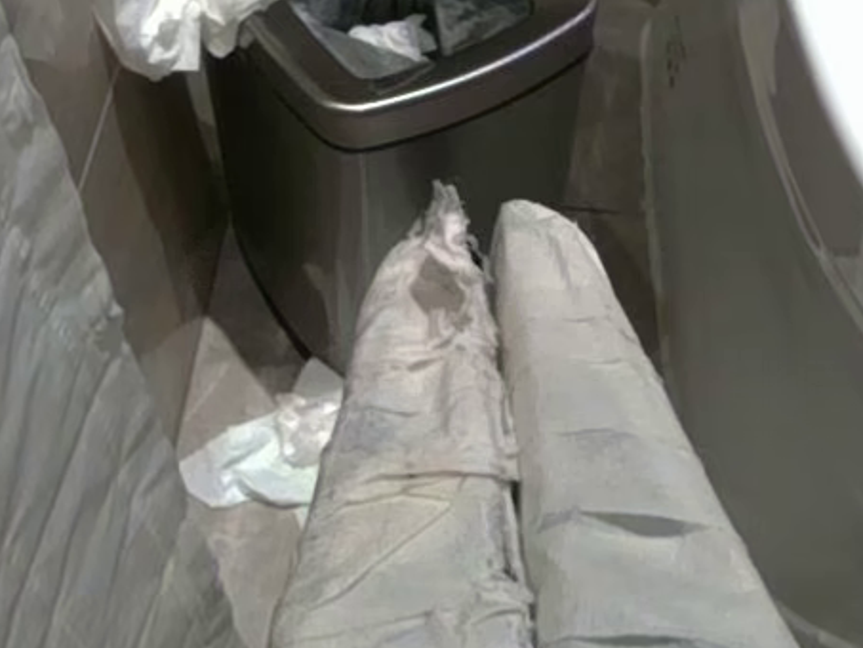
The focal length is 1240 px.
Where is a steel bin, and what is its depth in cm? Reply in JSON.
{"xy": [381, 136], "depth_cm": 63.5}
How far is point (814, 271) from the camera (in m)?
0.49
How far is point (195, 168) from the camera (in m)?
0.85
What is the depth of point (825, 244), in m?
0.47
